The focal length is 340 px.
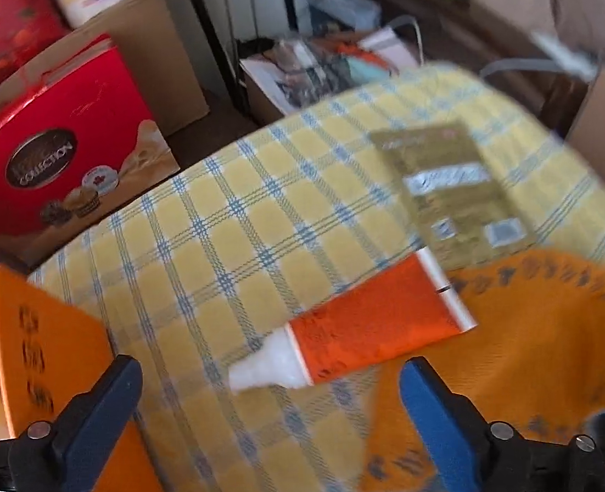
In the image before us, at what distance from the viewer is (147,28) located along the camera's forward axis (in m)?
0.381

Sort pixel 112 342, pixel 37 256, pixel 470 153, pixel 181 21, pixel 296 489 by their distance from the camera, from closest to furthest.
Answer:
pixel 296 489 < pixel 112 342 < pixel 470 153 < pixel 37 256 < pixel 181 21

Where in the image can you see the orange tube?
(373, 324)

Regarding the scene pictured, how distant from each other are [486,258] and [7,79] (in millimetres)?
570

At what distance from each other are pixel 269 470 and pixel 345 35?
0.703m

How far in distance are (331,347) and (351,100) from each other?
0.219 metres

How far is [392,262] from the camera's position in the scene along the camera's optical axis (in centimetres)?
20.1

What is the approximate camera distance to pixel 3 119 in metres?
0.273

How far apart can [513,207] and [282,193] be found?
6.65 inches

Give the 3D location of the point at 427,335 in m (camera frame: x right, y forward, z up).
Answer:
(0.062, 0.156, -0.043)

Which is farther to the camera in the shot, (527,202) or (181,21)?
(181,21)

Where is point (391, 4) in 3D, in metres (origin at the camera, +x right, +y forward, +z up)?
(0.213, 0.609, 0.546)

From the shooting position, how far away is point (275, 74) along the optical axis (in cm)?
51.7

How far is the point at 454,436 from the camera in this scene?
71 millimetres

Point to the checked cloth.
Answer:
[219,241]

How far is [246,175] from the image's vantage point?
9.67 inches

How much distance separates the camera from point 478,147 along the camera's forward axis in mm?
243

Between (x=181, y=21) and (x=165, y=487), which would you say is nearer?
(x=165, y=487)

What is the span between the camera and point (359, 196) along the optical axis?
228 mm
